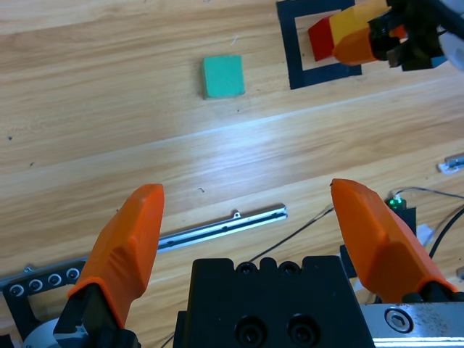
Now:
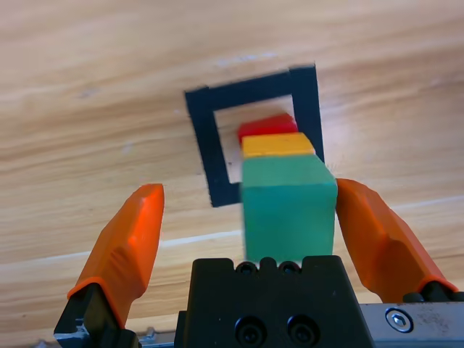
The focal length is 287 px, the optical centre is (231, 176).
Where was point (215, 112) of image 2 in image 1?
[295, 18]
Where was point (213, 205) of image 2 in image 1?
[291, 88]
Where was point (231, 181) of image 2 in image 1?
[303, 69]
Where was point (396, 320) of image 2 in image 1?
on the gripper
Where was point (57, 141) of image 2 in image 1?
[180, 33]
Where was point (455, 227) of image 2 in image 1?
[435, 102]
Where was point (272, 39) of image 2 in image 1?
out of view
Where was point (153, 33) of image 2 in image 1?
out of view
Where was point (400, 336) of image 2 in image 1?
on the gripper
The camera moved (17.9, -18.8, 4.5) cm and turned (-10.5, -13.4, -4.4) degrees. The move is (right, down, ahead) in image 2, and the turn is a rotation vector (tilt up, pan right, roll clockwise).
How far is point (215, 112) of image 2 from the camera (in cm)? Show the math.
Match in image 1: (295, 18)
Lens distortion: small
Without the rotation = (295, 18) rotated by (10.5, 13.4, 4.4) degrees = (404, -71)
Parallax in x = 404 - 215 = 189 px
Pixels from centre = 404 - 231 = 173 px
Depth = (focal length * move right - pixels from centre * move ahead) / parallax = (287 * 17.9 - 173 * 4.5) / 189 = (5137.3 - 778.5) / 189 = 4358.8 / 189 = 23.1 cm
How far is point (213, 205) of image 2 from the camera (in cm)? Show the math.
Match in image 1: (291, 88)
Lens distortion: small
Without the rotation = (291, 88) rotated by (10.5, 13.4, 4.4) degrees = (385, 24)
Parallax in y = 24 - 205 = -181 px
Pixels from centre = 24 - 176 = -152 px
Depth = (focal length * move down - pixels from centre * move ahead) / parallax = (287 * (-18.8) - (-152) * 4.5) / (-181) = (-5395.6 - (-684)) / (-181) = -4711.6 / (-181) = 26.0 cm
